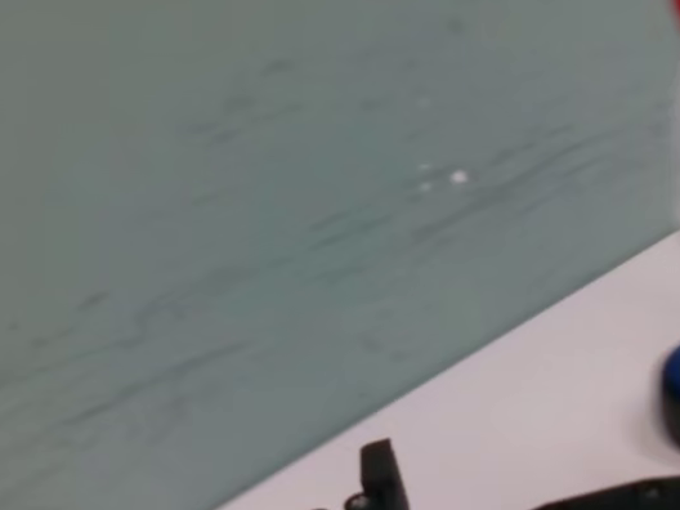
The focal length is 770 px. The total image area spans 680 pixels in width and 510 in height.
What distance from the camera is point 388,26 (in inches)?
19.74

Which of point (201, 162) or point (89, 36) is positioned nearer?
point (89, 36)

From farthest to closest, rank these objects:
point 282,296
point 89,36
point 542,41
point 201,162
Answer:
point 542,41 > point 282,296 > point 201,162 > point 89,36

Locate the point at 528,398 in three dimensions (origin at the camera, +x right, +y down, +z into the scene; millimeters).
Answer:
(119, 90, 481)

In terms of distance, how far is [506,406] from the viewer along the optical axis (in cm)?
48.4

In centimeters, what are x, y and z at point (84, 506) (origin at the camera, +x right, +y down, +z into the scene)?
(-15.9, 15.7, 48.8)

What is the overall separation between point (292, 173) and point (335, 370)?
0.455 ft

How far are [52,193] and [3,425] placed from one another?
0.460 feet

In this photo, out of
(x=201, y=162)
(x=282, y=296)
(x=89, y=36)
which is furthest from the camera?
(x=282, y=296)

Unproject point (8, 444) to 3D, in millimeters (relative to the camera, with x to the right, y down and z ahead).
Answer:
(-196, 113, 467)

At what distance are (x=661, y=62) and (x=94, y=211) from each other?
0.419m

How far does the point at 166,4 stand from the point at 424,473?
31.0cm

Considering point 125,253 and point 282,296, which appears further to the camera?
point 282,296

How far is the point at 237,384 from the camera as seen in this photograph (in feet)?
1.669

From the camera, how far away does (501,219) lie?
21.93 inches

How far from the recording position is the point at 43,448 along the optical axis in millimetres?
474

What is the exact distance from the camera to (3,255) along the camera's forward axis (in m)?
0.448

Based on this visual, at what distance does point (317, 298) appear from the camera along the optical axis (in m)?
0.518

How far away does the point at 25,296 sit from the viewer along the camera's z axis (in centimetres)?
45.6

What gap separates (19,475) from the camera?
47.2 cm

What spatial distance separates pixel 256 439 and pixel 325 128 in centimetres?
21.2

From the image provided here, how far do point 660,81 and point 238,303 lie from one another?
35.6 centimetres

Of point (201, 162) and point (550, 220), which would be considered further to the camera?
point (550, 220)
